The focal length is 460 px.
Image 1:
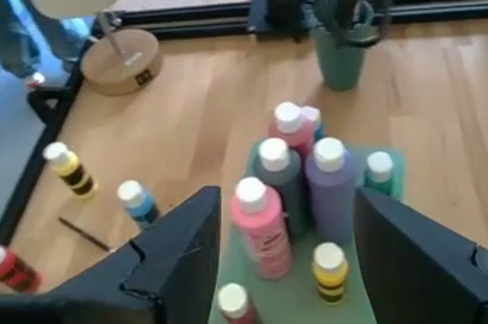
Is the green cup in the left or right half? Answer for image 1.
Right.
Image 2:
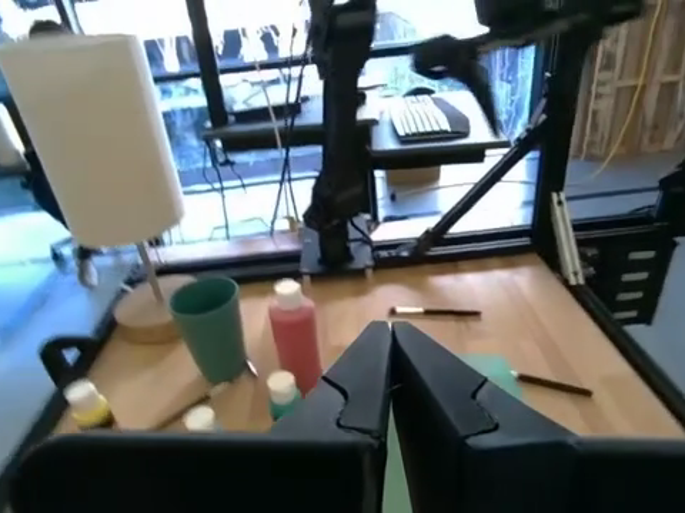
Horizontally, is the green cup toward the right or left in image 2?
Left.
